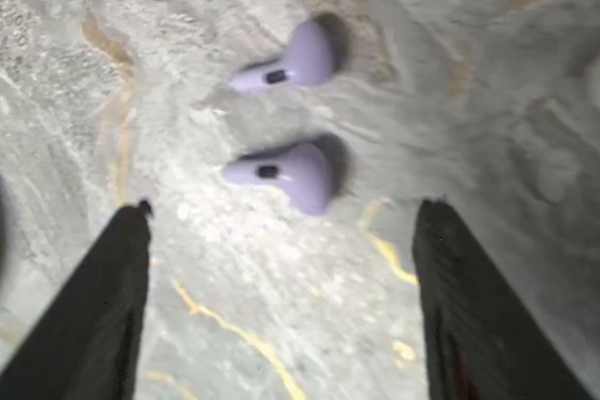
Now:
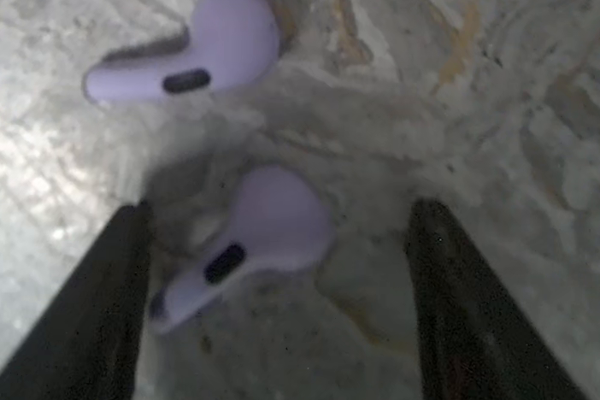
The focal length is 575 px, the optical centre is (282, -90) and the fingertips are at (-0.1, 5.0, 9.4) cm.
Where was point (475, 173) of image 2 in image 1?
[471, 165]
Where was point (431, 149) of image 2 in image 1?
[439, 143]
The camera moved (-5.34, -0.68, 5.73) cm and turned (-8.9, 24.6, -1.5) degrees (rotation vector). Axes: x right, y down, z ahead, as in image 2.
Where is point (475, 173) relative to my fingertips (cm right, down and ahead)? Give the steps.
Match in image 1: (471, 165)
Lens distortion: small
Corrected for the turn = (471, 165) rotated by (8.9, -24.6, 1.5) degrees = (209, 57)
Disparity in x = 209 - 475 = -266 px
Pixels from centre = 209 - 282 = -73 px
Depth = (focal length · move right - pixels from centre · move ahead) / disparity = (575 · (-5.34) - (-73) · 5.73) / (-266) = (-3070.5 - (-418.29)) / (-266) = -2652.21 / (-266) = 10.0 cm
Right of the camera ≈ 3.4 cm
Down from the camera ≈ 4.3 cm
From the fingertips = (right, down, depth) - fingertips = (3.4, 4.3, 10.0) - (-0.1, 5.0, 9.4) = (3.5, -0.7, 0.6) cm
Is that point where the fingertips would close? maybe
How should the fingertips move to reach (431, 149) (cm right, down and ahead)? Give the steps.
Match in image 1: (439, 143)
Lens distortion: small
Corrected for the turn = (439, 143) rotated by (8.9, -24.6, 1.5) degrees = (181, 40)
Disparity in x = 181 - 431 = -250 px
Pixels from centre = 181 - 282 = -101 px
Depth = (focal length · move right - pixels from centre · move ahead) / disparity = (575 · (-5.34) - (-101) · 5.73) / (-250) = (-3070.5 - (-578.73)) / (-250) = -2491.77 / (-250) = 10.0 cm
Right of the camera ≈ 2.6 cm
Down from the camera ≈ 3.9 cm
From the fingertips = (right, down, depth) - fingertips = (2.6, 3.9, 10.0) - (-0.1, 5.0, 9.4) = (2.7, -1.1, 0.6) cm
Is that point where the fingertips would close? maybe
